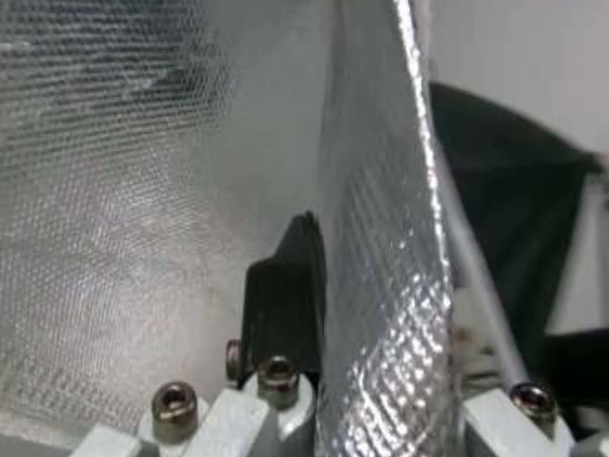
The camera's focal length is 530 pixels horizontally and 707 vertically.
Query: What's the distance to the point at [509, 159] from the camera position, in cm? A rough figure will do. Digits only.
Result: 128
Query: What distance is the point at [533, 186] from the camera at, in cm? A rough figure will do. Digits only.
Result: 128
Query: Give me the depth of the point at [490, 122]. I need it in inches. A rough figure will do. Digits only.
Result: 50
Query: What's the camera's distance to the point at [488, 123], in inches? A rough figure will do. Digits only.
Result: 50
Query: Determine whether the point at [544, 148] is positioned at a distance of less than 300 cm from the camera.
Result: yes
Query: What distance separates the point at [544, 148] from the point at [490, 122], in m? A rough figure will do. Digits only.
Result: 0.16
